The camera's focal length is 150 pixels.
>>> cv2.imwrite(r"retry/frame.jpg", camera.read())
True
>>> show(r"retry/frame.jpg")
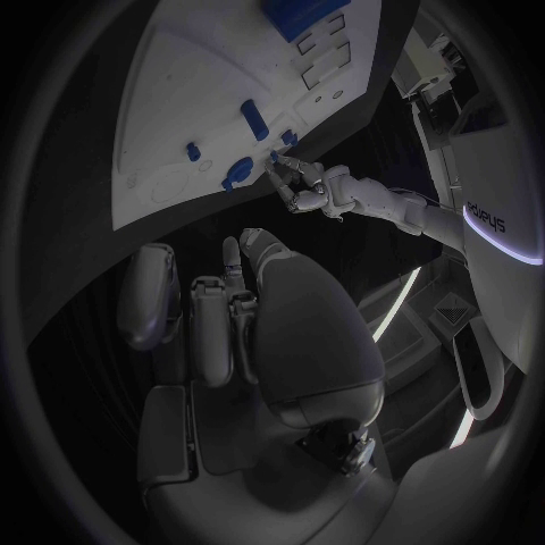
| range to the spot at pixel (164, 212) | 24.3 cm |
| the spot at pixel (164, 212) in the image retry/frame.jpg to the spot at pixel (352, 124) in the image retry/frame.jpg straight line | 62.5 cm |
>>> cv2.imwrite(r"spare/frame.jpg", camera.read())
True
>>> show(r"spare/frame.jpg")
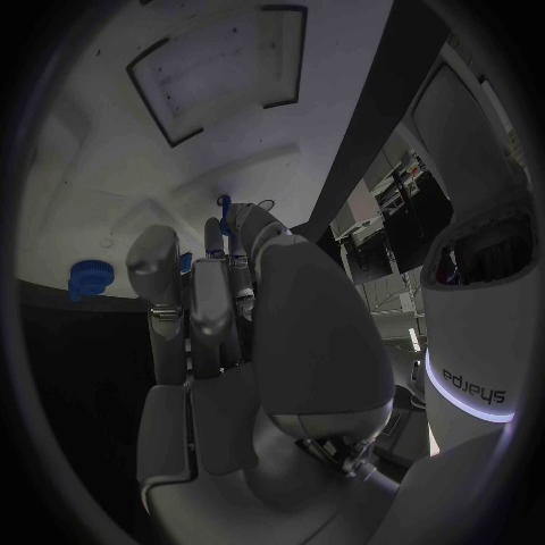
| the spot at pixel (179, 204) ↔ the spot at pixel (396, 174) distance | 112.6 cm |
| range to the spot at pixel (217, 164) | 9.9 cm |
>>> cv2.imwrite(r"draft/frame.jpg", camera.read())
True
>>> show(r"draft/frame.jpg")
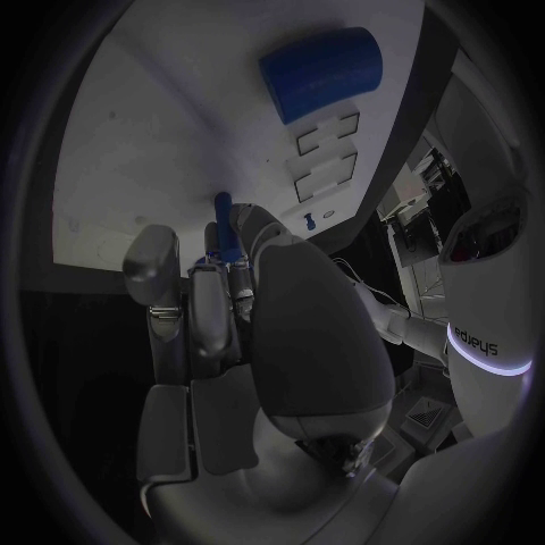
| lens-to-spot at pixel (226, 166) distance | 10.0 cm |
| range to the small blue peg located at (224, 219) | 12.0 cm |
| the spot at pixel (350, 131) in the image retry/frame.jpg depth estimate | 46.2 cm |
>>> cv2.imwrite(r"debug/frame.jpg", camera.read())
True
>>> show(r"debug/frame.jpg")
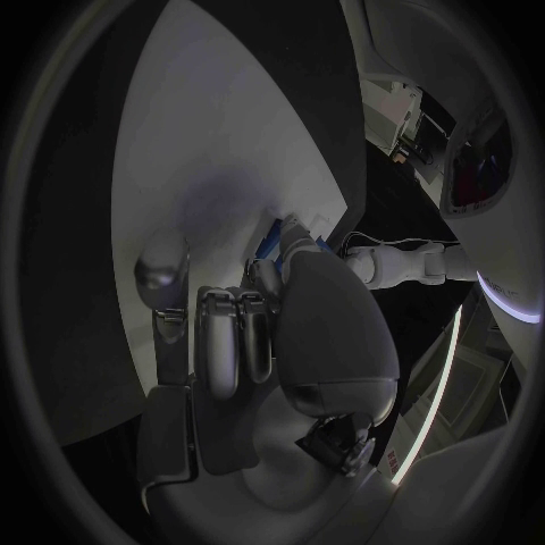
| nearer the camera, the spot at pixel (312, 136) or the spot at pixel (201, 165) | the spot at pixel (201, 165) |
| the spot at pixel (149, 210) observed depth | 6.4 cm |
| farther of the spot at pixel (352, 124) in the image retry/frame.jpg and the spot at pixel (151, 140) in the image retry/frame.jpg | the spot at pixel (352, 124) in the image retry/frame.jpg |
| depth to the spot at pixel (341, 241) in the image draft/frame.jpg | 51.7 cm |
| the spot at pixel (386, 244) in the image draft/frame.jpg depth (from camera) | 98.1 cm |
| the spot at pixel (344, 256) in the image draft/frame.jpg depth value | 114.7 cm |
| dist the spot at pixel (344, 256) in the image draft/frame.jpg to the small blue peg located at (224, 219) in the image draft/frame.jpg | 121.9 cm |
